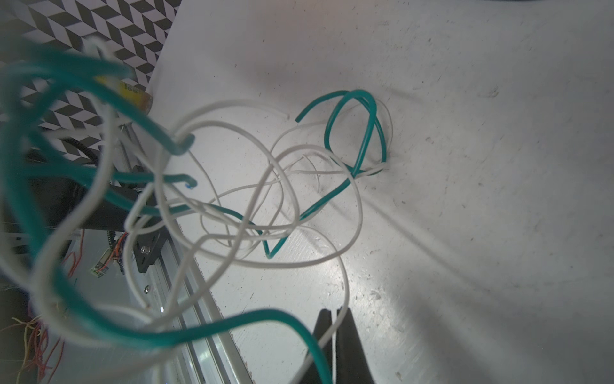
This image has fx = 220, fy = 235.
camera proximity point (x=341, y=56) vs point (x=471, y=160): point (x=471, y=160)
camera proximity point (x=437, y=65) vs point (x=143, y=76): point (x=437, y=65)
camera proximity point (x=265, y=110) vs point (x=164, y=256): point (x=265, y=110)
depth to point (x=228, y=15) (millimeters): 350
point (x=471, y=160)–point (x=164, y=256) distance (millimeters): 358
